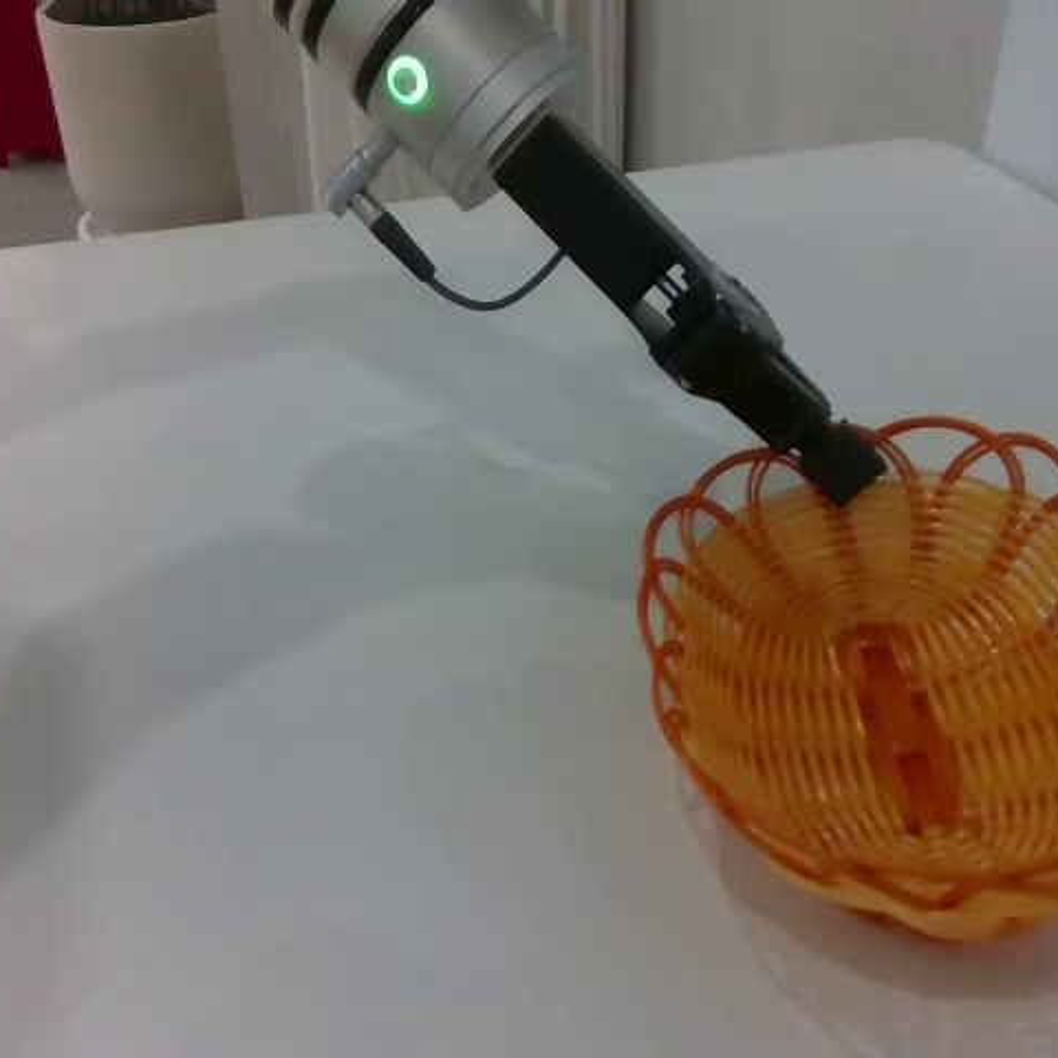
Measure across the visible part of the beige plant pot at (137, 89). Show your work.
Physical size ~ 22.0 cm
Opposite edges: (60, 121), (226, 99)
Size in pixels = sqrt((226 - 60)**2 + (121 - 99)**2) = 167 px
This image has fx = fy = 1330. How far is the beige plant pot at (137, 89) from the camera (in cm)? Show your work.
Distance = focal length * physical size / size in pixels = 1330 * 22.0 / 167 = 175.2 cm
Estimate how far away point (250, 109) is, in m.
1.696
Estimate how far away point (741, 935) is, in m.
0.314
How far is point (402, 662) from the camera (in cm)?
40.2
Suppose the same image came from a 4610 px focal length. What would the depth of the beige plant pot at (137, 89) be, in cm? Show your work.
Distance = focal length * physical size / size in pixels = 4610 * 22.0 / 167 = 607.3 cm
